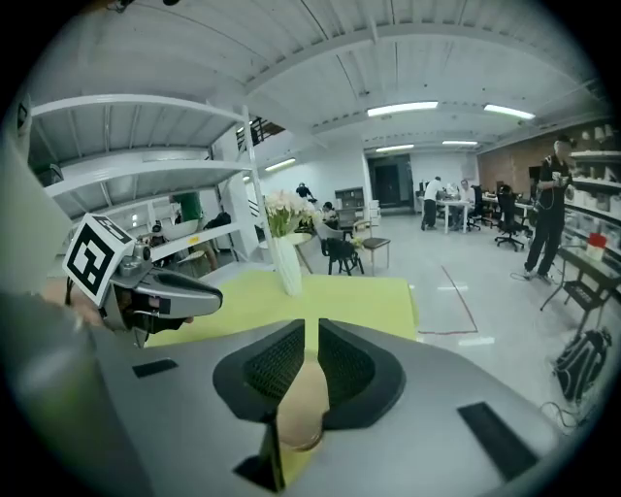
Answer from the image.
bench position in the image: [364, 296]
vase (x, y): [287, 266]
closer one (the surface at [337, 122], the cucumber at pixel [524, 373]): not in view
